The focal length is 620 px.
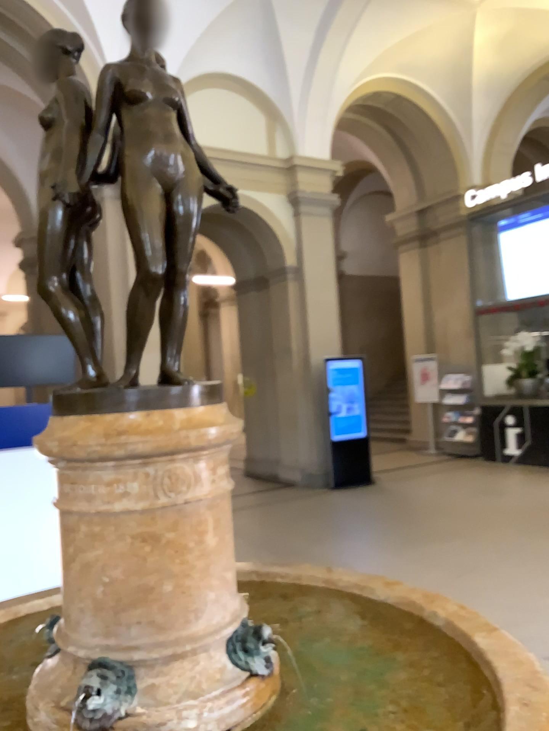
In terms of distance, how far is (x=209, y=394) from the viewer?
1523mm

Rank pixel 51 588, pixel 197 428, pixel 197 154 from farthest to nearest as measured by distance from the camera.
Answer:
pixel 51 588, pixel 197 154, pixel 197 428

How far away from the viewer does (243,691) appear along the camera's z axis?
1450 millimetres

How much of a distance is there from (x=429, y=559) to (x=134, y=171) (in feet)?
13.6

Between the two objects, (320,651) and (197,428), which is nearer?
(197,428)

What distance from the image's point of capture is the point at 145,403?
1.45 metres

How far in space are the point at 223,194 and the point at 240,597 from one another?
110cm

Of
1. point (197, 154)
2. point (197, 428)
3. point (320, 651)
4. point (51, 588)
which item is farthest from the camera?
point (51, 588)

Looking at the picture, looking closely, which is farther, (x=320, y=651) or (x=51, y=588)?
(x=51, y=588)

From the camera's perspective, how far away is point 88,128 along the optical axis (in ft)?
4.98

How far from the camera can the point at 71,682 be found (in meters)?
1.45

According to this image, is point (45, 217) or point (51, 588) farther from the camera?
point (51, 588)

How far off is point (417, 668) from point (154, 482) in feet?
3.23

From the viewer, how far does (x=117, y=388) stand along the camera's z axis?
148 centimetres

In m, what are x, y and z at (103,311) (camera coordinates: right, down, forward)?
(-0.45, -0.14, 1.62)

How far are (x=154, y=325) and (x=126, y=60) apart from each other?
0.68m

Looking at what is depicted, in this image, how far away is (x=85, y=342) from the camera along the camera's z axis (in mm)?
1584

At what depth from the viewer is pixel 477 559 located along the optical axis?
15.5 feet

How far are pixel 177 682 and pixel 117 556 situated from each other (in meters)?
0.31

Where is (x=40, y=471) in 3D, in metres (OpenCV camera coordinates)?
(-1.75, 0.80, 4.59)

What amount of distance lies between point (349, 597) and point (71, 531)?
3.86 ft

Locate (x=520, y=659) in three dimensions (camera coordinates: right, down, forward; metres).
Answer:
(0.62, 0.75, 1.55)

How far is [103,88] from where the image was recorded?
4.98 feet
